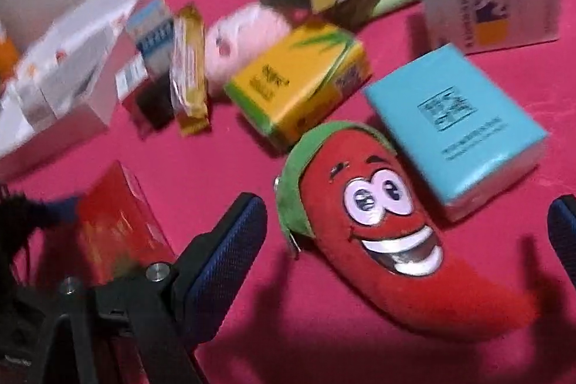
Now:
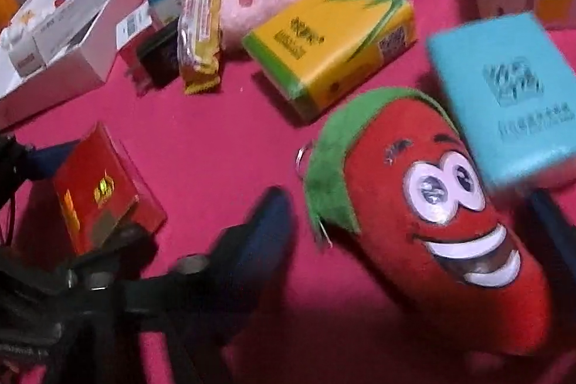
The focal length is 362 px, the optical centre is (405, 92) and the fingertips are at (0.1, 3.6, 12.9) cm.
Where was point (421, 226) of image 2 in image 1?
[356, 228]
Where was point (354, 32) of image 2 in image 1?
[314, 74]
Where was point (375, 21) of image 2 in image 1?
[331, 63]
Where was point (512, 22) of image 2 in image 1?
[439, 56]
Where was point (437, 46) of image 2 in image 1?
[374, 86]
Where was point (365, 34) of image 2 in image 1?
[322, 75]
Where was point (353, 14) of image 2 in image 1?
[312, 58]
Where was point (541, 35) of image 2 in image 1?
[466, 64]
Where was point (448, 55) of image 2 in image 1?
[384, 92]
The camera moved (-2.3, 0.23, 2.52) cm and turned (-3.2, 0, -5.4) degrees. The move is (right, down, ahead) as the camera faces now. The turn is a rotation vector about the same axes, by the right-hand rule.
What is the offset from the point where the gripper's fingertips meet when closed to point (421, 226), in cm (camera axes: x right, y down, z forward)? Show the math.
Same point in image 1: (356, 228)
Lens distortion: small
With the camera's turn undone = (356, 228) rotated by (3.2, 0, 5.4) degrees = (346, 200)
Shift in x = 346 - 421 = -75 px
Pixels from centre = 346 - 405 = -59 px
Depth = (focal length × move right - pixels from centre × move ahead) / shift = (362 × (-2.3) - (-59) × 2.52) / (-75) = (-832.6 - (-148.68)) / (-75) = -683.92 / (-75) = 9.1 cm
Right of the camera ≈ 0.4 cm
Down from the camera ≈ 3.6 cm
Offset = (right, down, depth) - fingertips = (0.4, 3.6, 9.1) - (0.1, 3.6, 12.9) = (0.3, 0.0, -3.8) cm
Between the fingers? maybe
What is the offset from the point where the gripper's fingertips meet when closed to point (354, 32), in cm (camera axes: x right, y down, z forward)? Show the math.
Same point in image 1: (314, 74)
Lens distortion: small
With the camera's turn undone = (314, 74) rotated by (3.2, 0, 5.4) degrees = (317, 45)
Shift in x = 317 - 354 = -37 px
Pixels from centre = 317 - 405 = -88 px
Depth = (focal length × move right - pixels from centre × move ahead) / shift = (362 × (-2.3) - (-88) × 2.52) / (-37) = (-832.6 - (-221.76)) / (-37) = -610.84 / (-37) = 16.5 cm
Right of the camera = (x - centre x) × depth / focal length = (354 - 405) × 16.5 / 362 = -2.3 cm
Down from the camera = (y - centre y) × depth / focal length = (32 - 92) × 16.5 / 362 = -2.7 cm
Offset = (right, down, depth) - fingertips = (-2.3, -2.7, 16.5) - (0.1, 3.6, 12.9) = (-2.4, -6.3, 3.6) cm
Between the fingers? no
